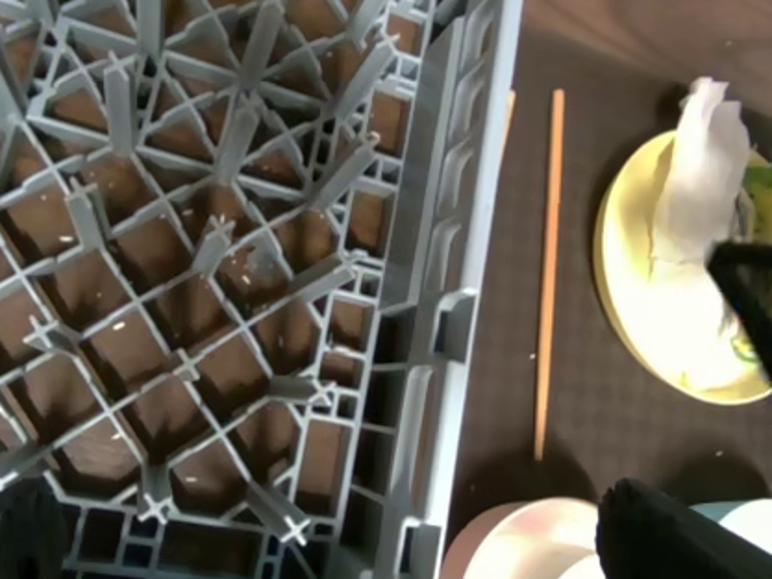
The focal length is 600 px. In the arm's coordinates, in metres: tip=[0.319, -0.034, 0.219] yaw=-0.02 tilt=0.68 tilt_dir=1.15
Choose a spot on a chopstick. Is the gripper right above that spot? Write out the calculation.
Chopstick: at (560, 95)
Going straight down, the gripper lands at: (189, 435)
Error right in the image ~ 0.230 m
Error up in the image ~ 0.219 m
Image right, in the arm's axes = (cos(yaw), sin(yaw)) = (cos(-0.02), sin(-0.02)) = (1.000, -0.020)
Image up, in the arm's axes = (-sin(yaw), cos(yaw)) = (0.020, 1.000)
Move = error right * image right + error up * image up = 0.230 * (1.000, -0.020) + 0.219 * (0.020, 1.000) = (0.234, 0.214) m
Target = tip + move = (0.319, -0.034) + (0.234, 0.214) = (0.553, 0.180) m
Length of the move = sqrt(0.234**2 + 0.214**2) = 0.317 m
Lined up (within 0.02 m)? 0.317 >= 0.02, so no
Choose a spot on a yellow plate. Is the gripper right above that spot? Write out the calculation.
Yellow plate: at (628, 204)
Going straight down, the gripper lands at: (189, 435)
Error right in the image ~ 0.275 m
Error up in the image ~ 0.148 m
Image right, in the arm's axes = (cos(yaw), sin(yaw)) = (cos(-0.02), sin(-0.02)) = (1.000, -0.020)
Image up, in the arm's axes = (-sin(yaw), cos(yaw)) = (0.020, 1.000)
Move = error right * image right + error up * image up = 0.275 * (1.000, -0.020) + 0.148 * (0.020, 1.000) = (0.278, 0.142) m
Target = tip + move = (0.319, -0.034) + (0.278, 0.142) = (0.597, 0.108) m
Length of the move = sqrt(0.278**2 + 0.142**2) = 0.312 m
Lined up (within 0.02 m)? 0.312 >= 0.02, so no
